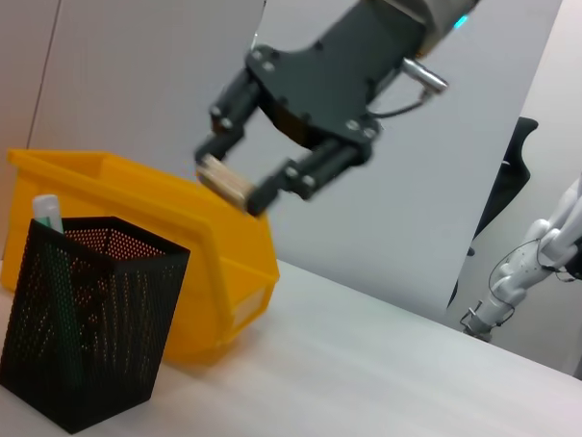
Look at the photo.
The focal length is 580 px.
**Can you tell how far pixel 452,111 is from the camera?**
roughly 84.0 cm

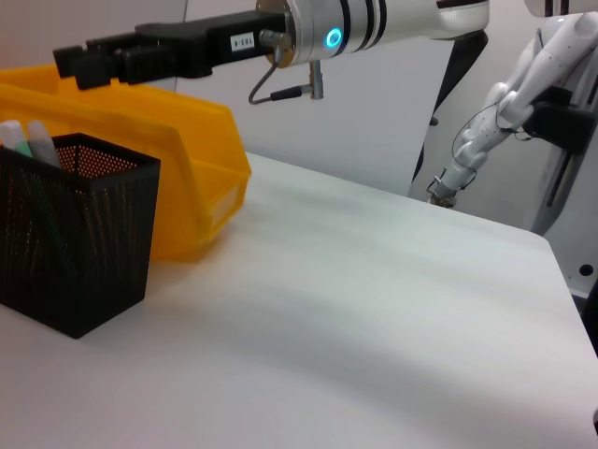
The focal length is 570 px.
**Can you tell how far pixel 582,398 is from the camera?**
roughly 43.7 cm

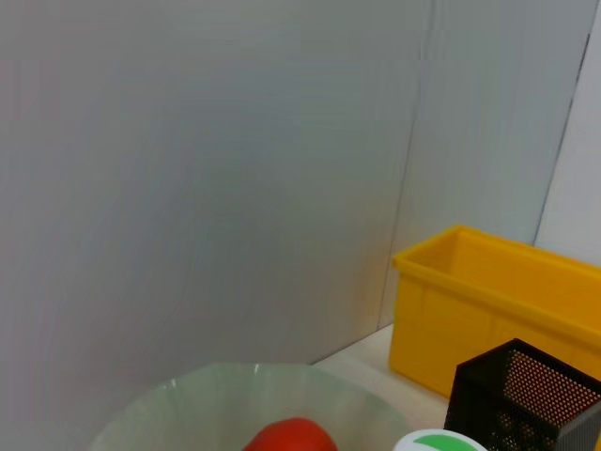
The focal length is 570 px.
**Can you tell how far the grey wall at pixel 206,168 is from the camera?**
roughly 38.5 cm

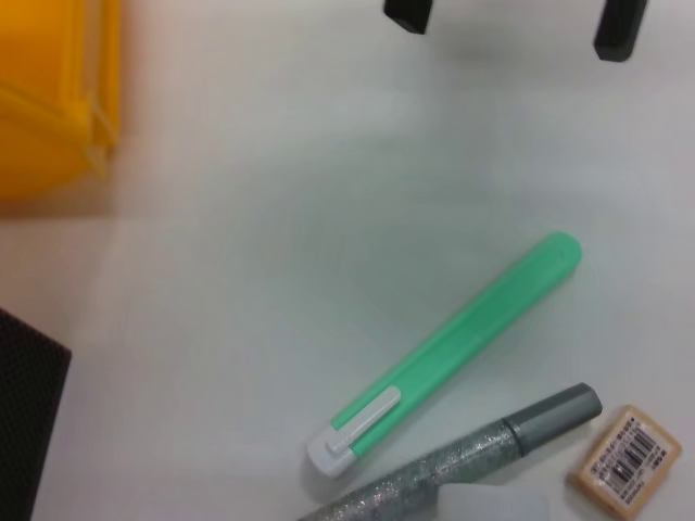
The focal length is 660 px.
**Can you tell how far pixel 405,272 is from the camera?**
roughly 26.3 cm

